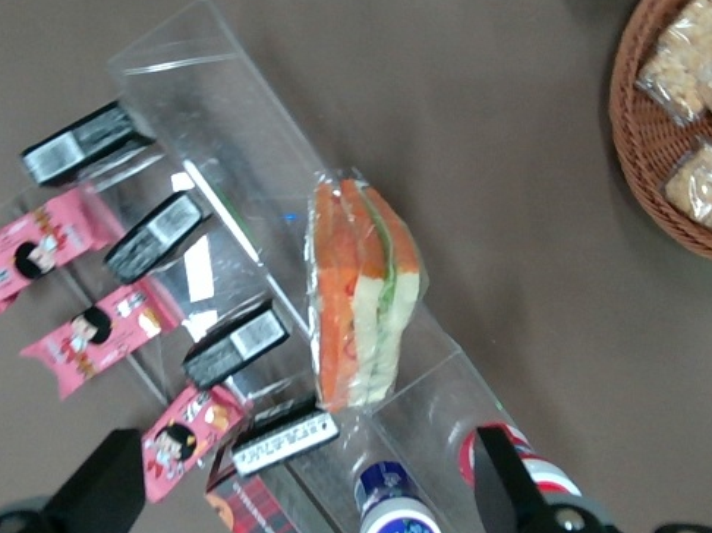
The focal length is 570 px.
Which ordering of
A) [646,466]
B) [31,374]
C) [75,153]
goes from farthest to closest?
[646,466], [31,374], [75,153]

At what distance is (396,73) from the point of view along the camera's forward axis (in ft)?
1.671

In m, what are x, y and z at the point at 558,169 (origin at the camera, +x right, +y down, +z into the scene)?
(0.192, -0.093, 0.532)

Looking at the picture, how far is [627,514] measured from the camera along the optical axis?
1.897 feet

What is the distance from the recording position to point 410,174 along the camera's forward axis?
521 mm

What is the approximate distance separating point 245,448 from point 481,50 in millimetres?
396

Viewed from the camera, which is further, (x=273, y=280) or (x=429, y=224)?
(x=429, y=224)

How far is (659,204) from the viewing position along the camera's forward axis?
485 mm

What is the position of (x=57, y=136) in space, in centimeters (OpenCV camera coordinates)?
(-19.3, -8.4, 35.8)

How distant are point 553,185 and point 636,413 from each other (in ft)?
0.799

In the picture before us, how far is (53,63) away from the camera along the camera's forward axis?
1.587 feet

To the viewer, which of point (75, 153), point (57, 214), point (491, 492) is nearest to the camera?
point (491, 492)

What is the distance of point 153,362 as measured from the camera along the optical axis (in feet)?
1.713

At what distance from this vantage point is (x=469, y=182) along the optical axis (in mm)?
526

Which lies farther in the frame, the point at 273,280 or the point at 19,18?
the point at 19,18

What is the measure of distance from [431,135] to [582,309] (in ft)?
0.733

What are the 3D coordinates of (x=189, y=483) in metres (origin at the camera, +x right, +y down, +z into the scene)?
(-0.157, 0.205, 0.539)

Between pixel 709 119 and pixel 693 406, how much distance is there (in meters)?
0.282

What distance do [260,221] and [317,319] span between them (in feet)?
0.310

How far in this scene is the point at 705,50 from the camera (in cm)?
48.8

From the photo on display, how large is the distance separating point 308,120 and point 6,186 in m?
0.276

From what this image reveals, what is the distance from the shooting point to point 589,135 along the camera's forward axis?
1.739ft
